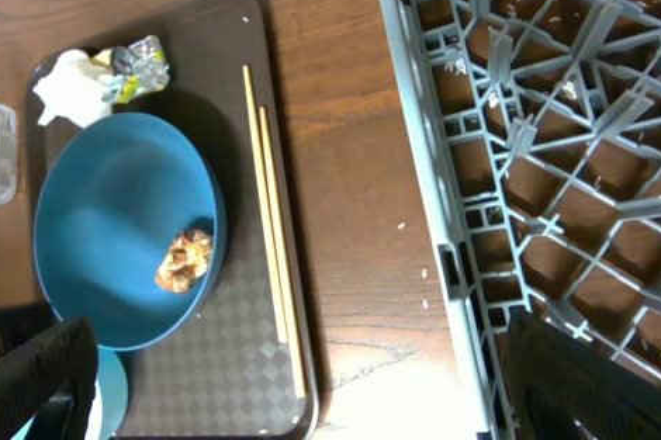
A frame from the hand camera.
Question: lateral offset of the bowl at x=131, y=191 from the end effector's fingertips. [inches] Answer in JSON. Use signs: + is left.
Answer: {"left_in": 6.7}

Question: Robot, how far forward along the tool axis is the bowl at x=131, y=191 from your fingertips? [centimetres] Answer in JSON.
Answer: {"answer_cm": 32.7}

